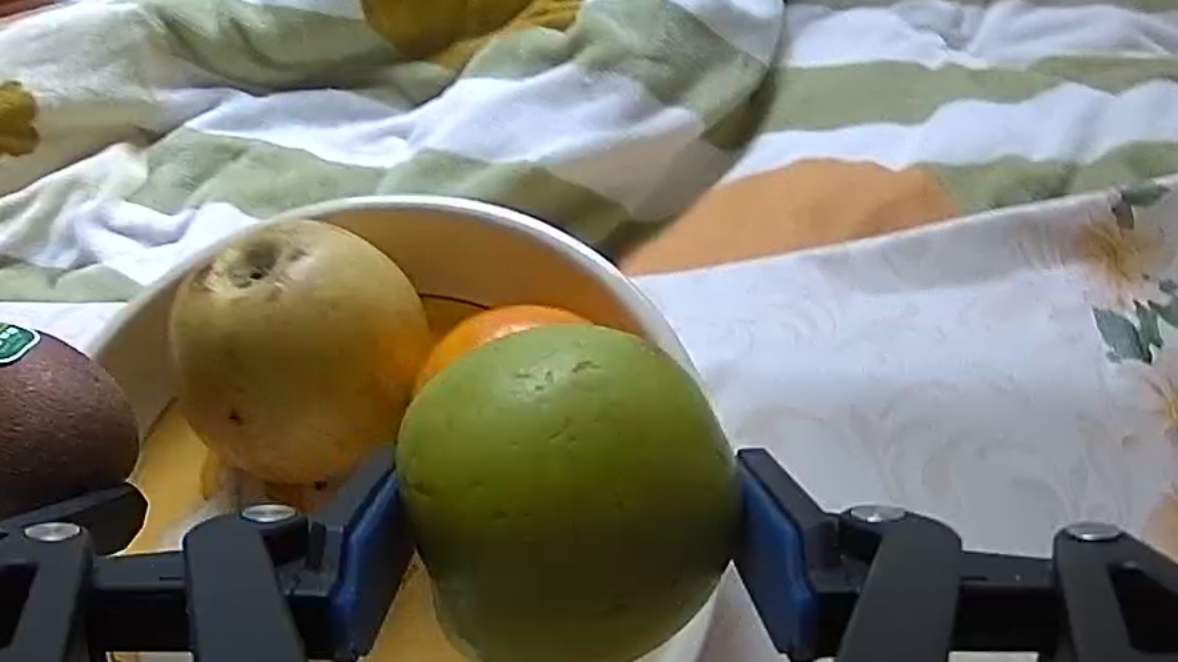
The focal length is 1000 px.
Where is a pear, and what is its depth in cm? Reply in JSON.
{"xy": [292, 346], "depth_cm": 23.8}
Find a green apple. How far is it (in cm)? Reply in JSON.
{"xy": [566, 500], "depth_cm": 11.1}
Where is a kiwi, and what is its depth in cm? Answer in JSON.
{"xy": [28, 425], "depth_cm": 20.6}
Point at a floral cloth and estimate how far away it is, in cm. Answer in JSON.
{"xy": [1084, 372], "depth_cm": 26.2}
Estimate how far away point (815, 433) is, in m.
0.266
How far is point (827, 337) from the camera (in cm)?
28.9
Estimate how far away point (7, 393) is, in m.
0.207
